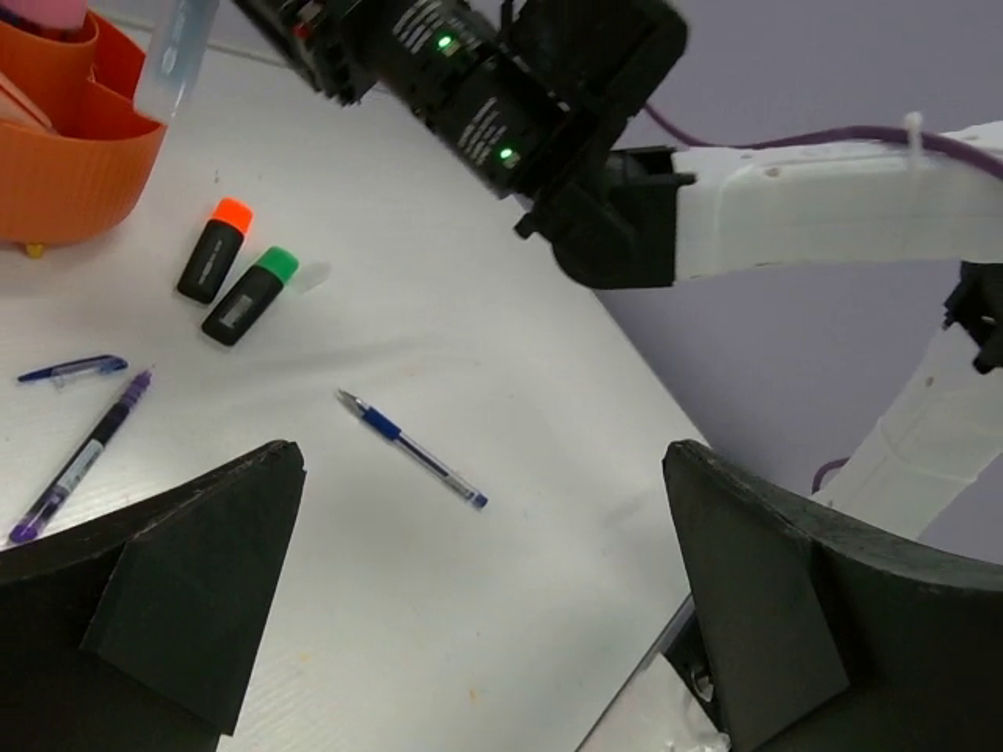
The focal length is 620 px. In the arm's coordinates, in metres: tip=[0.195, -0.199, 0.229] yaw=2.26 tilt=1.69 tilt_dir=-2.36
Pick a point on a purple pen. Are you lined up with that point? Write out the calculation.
Purple pen: at (54, 497)
Going straight down, the gripper lands at: (201, 721)
Gap right in the picture ≈ -0.099 m
Gap up in the picture ≈ 0.075 m
Picture right, in the arm's axes = (cos(yaw), sin(yaw)) = (cos(2.26), sin(2.26)) = (-0.636, 0.772)
Picture up, in the arm's axes = (-sin(yaw), cos(yaw)) = (-0.772, -0.636)
Move = gap right · picture right + gap up · picture up = -0.099 · (-0.636, 0.772) + 0.075 · (-0.772, -0.636) = (0.005, -0.124) m
Goal = tip + move = (0.195, -0.199) + (0.005, -0.124) = (0.200, -0.323) m
Length of the move = √(0.005² + (-0.124)²) = 0.124 m
Lined up (within 0.02 m)? 0.124 ≥ 0.02, so no
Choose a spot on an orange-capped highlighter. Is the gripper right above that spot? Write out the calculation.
Orange-capped highlighter: at (224, 234)
Going straight down, the gripper lands at: (201, 721)
Gap right in the picture ≈ -0.099 m (as if seen from straight overhead; perspective puts the point's pixel right of the landing spot)
Gap up in the picture ≈ 0.302 m
Picture right, in the arm's axes = (cos(yaw), sin(yaw)) = (cos(2.26), sin(2.26)) = (-0.636, 0.772)
Picture up, in the arm's axes = (-sin(yaw), cos(yaw)) = (-0.772, -0.636)
Move = gap right · picture right + gap up · picture up = -0.099 · (-0.636, 0.772) + 0.302 · (-0.772, -0.636) = (-0.170, -0.269) m
Goal = tip + move = (0.195, -0.199) + (-0.170, -0.269) = (0.025, -0.468) m
Length of the move = √((-0.170)² + (-0.269)²) = 0.318 m
Lined up (within 0.02 m)? 0.318 ≥ 0.02, so no
